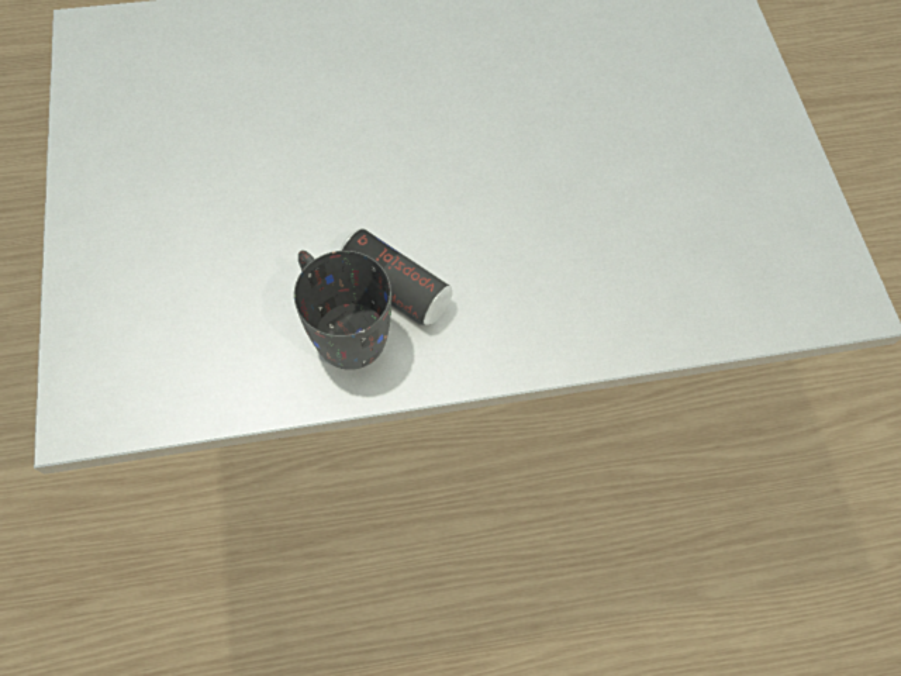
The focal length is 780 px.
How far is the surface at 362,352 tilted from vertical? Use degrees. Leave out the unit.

5

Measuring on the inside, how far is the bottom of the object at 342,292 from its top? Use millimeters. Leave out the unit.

106

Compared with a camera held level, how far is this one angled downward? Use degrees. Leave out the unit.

66

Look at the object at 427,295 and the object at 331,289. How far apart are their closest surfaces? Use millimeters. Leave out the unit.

12

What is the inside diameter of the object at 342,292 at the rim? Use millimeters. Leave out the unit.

97

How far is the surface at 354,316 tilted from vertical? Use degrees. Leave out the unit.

90

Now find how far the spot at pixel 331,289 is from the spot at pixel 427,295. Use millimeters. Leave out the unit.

109

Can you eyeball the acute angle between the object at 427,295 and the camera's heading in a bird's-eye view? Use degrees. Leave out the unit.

58

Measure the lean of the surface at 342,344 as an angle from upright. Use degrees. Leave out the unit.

2

